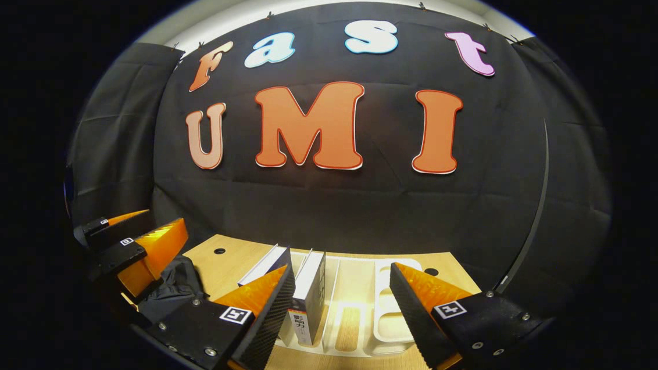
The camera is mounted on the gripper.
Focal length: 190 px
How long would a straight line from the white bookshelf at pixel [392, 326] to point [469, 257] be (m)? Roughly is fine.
It's about 0.60 m.
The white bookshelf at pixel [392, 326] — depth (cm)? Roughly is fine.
Its depth is about 22 cm.
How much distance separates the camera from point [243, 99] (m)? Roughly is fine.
0.54 m, roughly.
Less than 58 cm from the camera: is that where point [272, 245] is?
no
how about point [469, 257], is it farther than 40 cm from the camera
yes
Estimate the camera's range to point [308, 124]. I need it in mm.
Depth: 525 mm.
